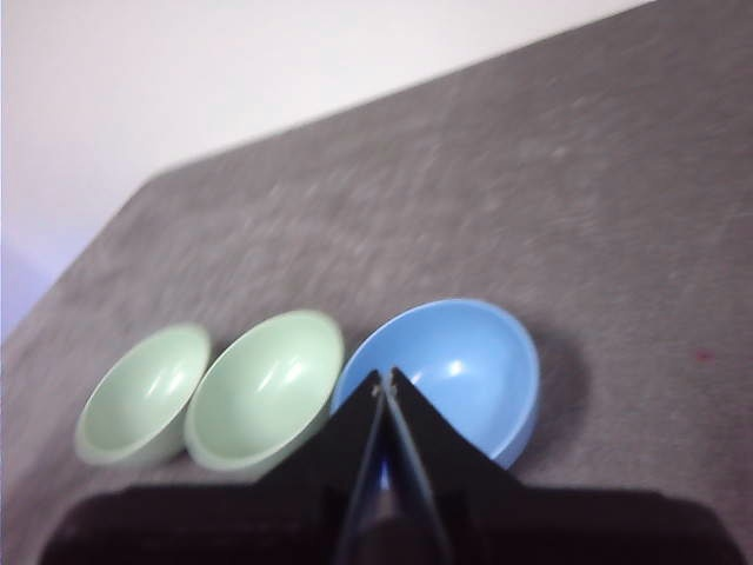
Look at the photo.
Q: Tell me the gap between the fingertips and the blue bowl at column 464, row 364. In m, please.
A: About 0.252 metres from the blue bowl at column 464, row 364.
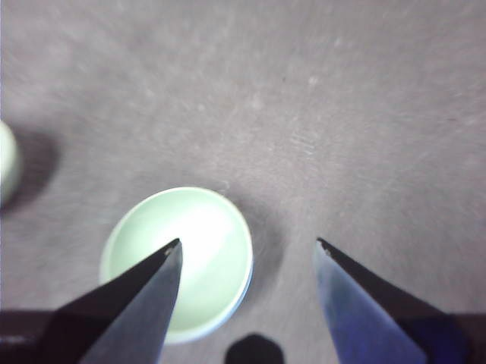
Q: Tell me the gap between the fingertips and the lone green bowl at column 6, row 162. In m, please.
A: About 0.359 metres from the lone green bowl at column 6, row 162.
